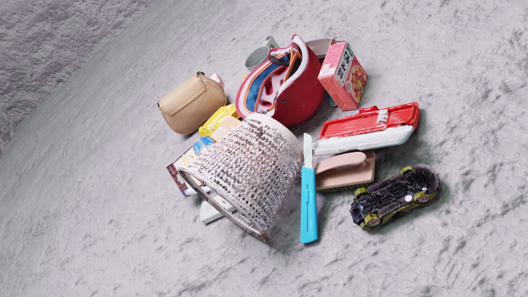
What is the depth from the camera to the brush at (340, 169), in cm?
72.1
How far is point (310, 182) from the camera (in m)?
0.703
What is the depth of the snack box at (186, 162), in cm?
99.4
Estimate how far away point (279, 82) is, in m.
0.848
